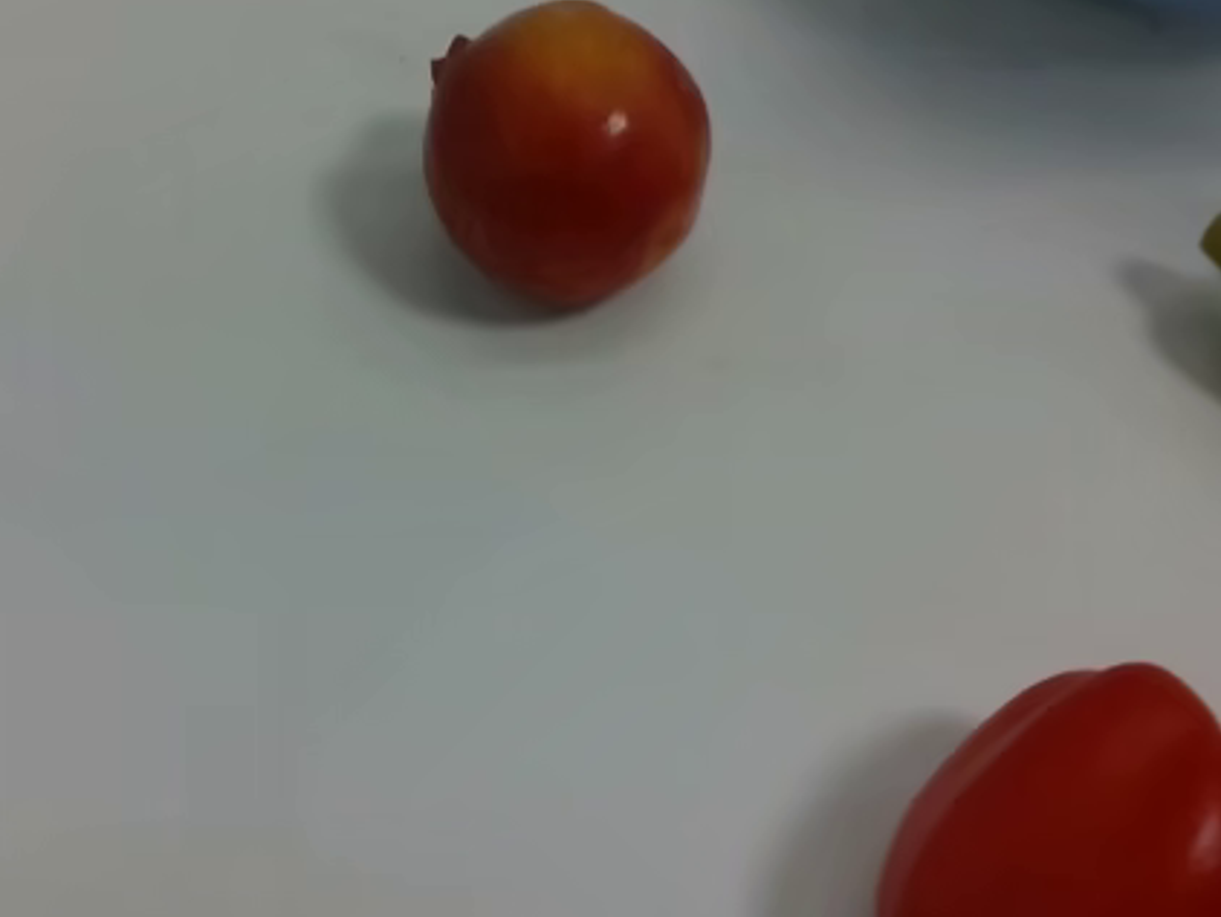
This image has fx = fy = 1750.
1. Jaw opening for the red apple?
A. 14.3cm
B. 58.5cm
C. 7.1cm
D. 29.0cm
C
